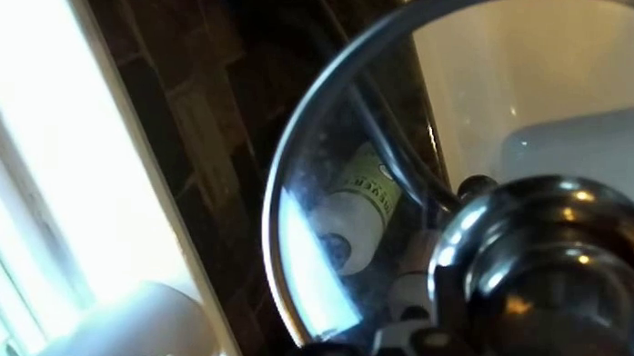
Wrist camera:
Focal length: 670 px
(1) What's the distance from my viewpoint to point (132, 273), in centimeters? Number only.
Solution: 52.0
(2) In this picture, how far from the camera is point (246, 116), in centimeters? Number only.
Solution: 62.7
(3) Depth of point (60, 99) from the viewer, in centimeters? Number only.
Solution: 47.8
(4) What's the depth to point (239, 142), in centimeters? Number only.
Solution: 60.8
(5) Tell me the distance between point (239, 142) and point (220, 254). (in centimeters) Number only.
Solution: 11.4
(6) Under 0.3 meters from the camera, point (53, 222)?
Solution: no
